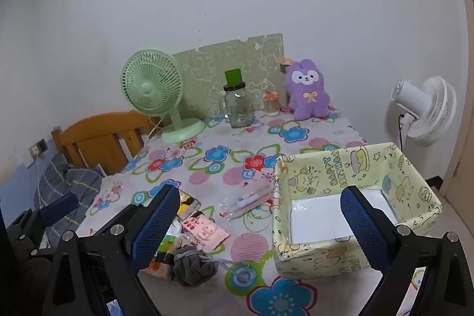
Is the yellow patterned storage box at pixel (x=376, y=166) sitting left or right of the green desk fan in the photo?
Right

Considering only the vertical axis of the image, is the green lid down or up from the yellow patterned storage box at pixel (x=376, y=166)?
Up

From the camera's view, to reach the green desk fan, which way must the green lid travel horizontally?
Left

